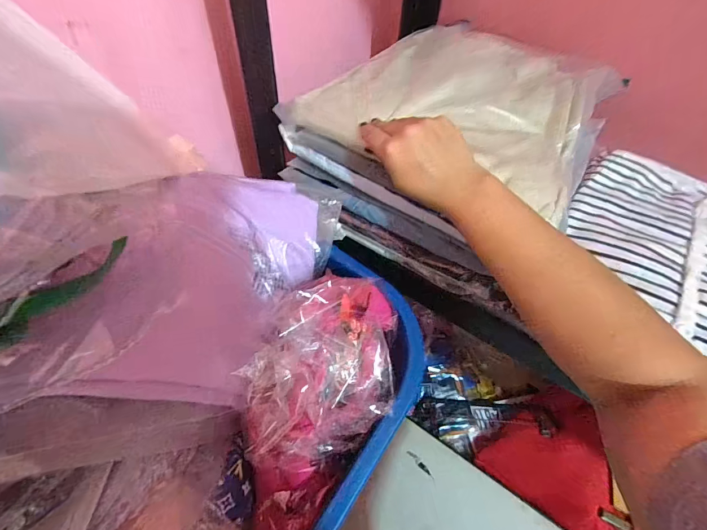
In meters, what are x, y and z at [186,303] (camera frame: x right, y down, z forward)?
(-0.121, 0.027, 0.263)

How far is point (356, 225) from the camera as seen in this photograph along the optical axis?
472mm

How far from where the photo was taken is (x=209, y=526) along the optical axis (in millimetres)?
218

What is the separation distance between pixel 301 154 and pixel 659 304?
41.2 cm

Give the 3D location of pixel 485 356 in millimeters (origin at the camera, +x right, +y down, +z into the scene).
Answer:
(402, 279, 1109)

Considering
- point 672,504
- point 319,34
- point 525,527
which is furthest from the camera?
point 319,34

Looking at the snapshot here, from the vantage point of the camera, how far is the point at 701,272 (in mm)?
371

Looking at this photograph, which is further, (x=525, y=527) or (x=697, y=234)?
(x=525, y=527)

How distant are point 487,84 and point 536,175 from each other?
182mm

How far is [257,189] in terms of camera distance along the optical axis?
350mm

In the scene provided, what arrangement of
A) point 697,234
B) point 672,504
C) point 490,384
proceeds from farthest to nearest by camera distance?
point 490,384, point 697,234, point 672,504

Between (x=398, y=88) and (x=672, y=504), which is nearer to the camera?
(x=672, y=504)

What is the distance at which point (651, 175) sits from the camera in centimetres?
47.3

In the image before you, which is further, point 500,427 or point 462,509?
point 500,427

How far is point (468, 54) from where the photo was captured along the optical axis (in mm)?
511

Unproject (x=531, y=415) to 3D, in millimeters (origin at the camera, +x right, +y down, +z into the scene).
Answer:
(472, 399, 966)

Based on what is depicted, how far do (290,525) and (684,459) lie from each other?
253 mm

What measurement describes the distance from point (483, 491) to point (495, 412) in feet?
1.93

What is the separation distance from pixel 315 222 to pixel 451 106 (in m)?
0.23

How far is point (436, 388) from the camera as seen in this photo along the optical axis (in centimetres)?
104.2

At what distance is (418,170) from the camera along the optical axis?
33.1cm

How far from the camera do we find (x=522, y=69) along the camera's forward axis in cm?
49.8

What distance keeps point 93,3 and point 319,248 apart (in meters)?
0.40
